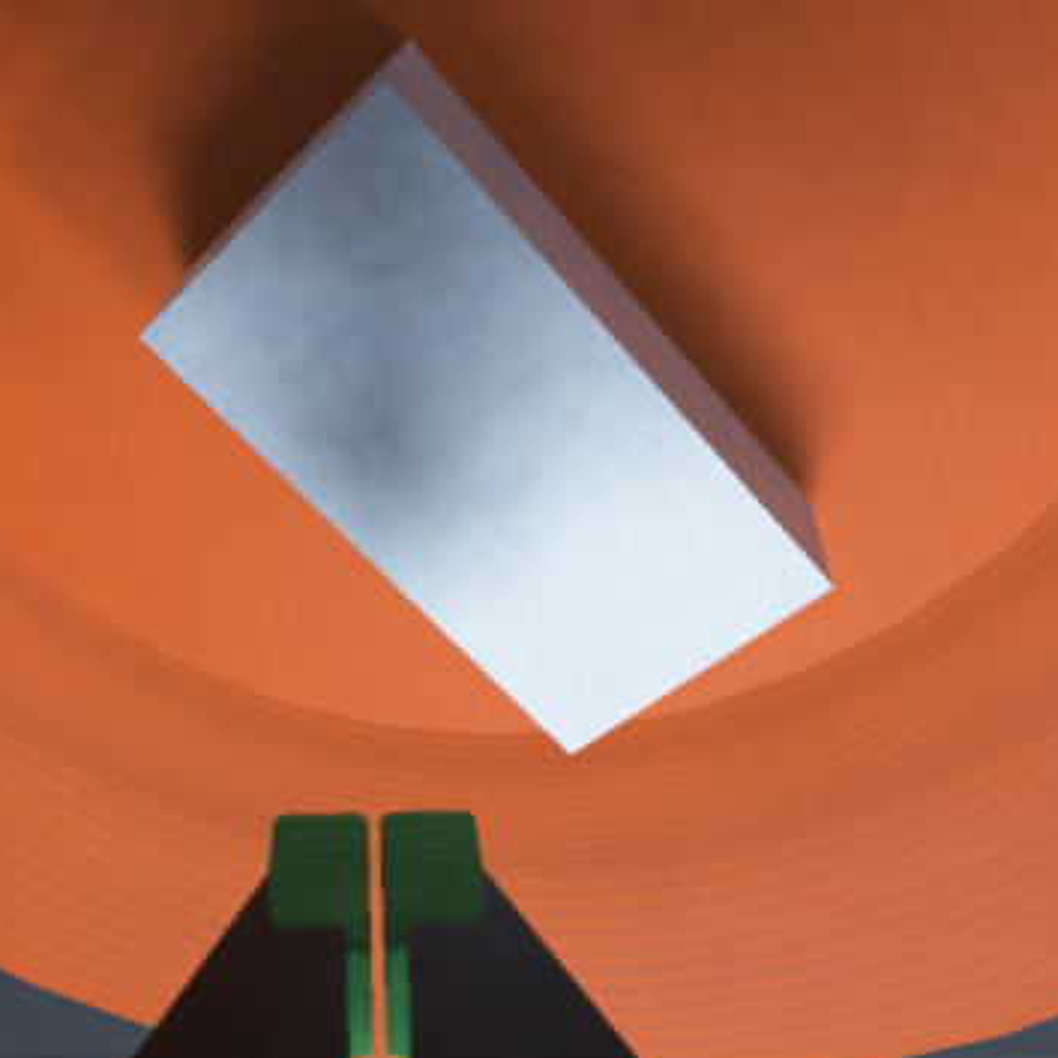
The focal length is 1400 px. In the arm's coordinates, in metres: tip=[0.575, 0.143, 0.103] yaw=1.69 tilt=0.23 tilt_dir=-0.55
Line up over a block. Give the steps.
Block: at (490, 412)
Where the gripper would land: (427, 592)
Offset right in the picture ≈ 0.008 m
Offset up in the picture ≈ 0.030 m
Picture right, in the arm's axes = (cos(yaw), sin(yaw)) = (cos(1.69), sin(1.69)) = (-0.119, 0.993)
Picture up, in the arm's axes = (-sin(yaw), cos(yaw)) = (-0.993, -0.119)
Move = offset right × picture right + offset up × picture up = 0.008 × (-0.119, 0.993) + 0.030 × (-0.993, -0.119) = (-0.031, 0.004) m
Goal = tip + move = (0.575, 0.143) + (-0.031, 0.004) = (0.544, 0.147) m
Distance to move = √((-0.031)² + 0.004²) = 0.031 m
Lined up to begin with (within 0.02 m)? 0.031 ≥ 0.02, so no
